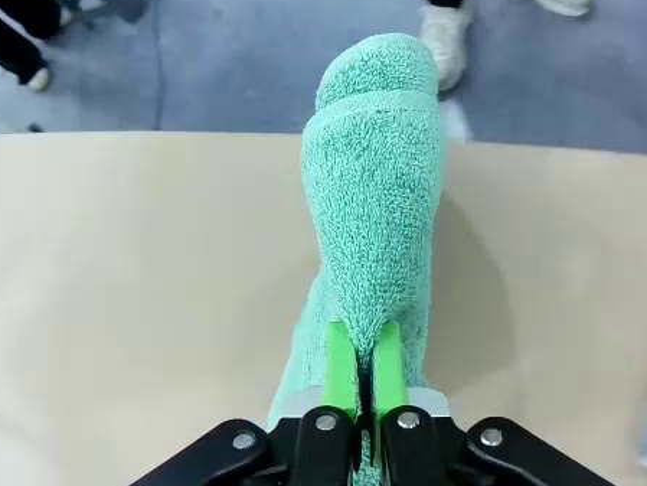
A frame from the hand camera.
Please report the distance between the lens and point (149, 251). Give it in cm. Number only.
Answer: 38.8
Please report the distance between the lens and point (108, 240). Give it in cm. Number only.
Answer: 40.6
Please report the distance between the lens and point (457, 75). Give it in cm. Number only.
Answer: 114.5
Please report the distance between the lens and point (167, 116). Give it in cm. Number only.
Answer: 155.4
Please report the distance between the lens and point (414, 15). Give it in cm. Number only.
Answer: 129.8
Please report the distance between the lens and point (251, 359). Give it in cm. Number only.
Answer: 34.3
